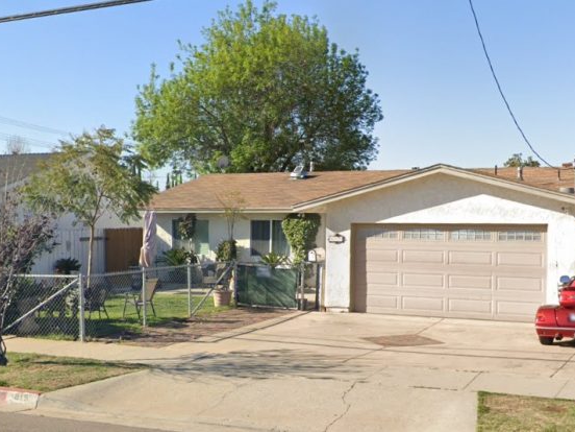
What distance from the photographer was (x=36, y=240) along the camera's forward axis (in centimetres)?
1218

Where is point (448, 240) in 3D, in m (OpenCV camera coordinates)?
(3.80, 0.58, 17.27)

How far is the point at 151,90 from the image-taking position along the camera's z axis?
46956 mm

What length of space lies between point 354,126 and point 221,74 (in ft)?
29.9

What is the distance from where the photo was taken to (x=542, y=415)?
27.9 feet

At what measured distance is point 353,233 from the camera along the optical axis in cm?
1833

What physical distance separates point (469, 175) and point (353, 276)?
12.6 ft

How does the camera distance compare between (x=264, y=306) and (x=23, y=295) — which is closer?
(x=23, y=295)

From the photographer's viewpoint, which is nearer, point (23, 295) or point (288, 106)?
point (23, 295)

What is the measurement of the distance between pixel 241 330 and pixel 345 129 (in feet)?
101

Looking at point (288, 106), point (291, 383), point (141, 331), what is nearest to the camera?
point (291, 383)

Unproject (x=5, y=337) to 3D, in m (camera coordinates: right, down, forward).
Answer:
(-5.60, 2.41, 14.52)

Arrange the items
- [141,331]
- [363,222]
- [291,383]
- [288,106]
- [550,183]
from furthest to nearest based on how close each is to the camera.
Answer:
[288,106] > [550,183] > [363,222] > [141,331] > [291,383]

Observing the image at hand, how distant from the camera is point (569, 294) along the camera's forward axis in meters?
13.2

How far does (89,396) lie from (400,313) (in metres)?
9.65

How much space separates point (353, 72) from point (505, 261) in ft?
101

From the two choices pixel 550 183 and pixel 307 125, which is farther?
pixel 307 125

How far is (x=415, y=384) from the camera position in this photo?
10.2 metres

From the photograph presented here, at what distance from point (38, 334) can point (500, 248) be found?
33.5 ft

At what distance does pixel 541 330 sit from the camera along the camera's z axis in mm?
13249

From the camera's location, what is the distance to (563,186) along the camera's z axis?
892 inches

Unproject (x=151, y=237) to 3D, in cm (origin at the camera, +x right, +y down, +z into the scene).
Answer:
(-404, 63, 2171)

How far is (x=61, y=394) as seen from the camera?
32.1ft
